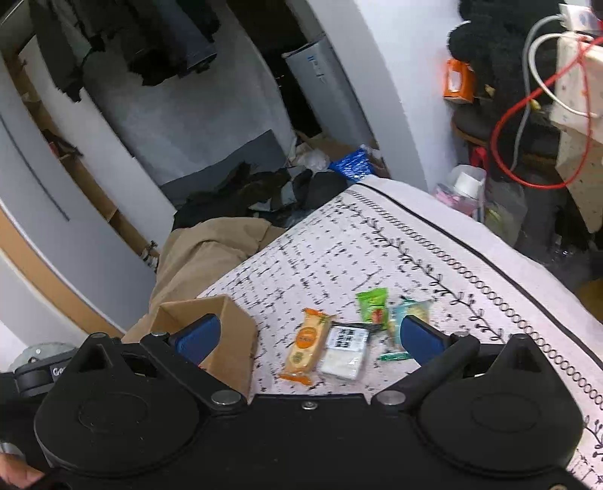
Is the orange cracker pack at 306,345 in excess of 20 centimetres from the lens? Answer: yes
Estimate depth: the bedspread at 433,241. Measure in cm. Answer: 36
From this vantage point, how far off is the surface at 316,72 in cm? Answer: 114
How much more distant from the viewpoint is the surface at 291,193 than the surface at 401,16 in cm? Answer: 85
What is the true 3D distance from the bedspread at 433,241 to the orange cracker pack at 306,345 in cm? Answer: 22
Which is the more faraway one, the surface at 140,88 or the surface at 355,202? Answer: surface at 140,88
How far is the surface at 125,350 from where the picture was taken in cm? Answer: 7
